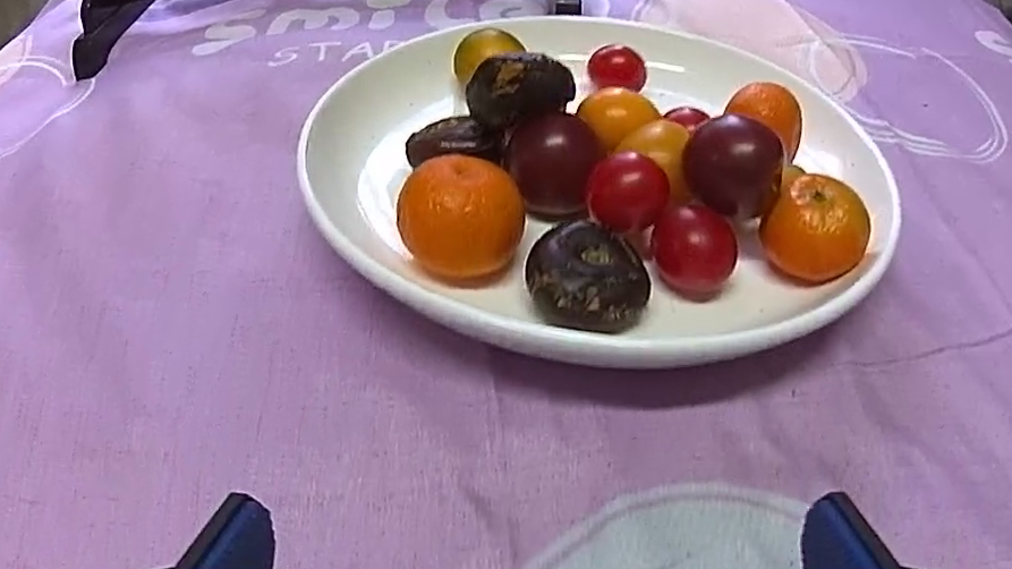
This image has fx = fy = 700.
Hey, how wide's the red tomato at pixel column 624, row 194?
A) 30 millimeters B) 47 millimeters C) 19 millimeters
A
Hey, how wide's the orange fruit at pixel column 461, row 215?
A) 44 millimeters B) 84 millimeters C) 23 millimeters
A
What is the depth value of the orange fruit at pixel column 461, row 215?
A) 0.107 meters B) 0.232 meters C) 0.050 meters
B
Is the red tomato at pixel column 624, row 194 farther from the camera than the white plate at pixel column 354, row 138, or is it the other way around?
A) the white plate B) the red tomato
A
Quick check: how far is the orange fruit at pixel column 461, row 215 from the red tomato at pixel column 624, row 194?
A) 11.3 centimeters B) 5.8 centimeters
B
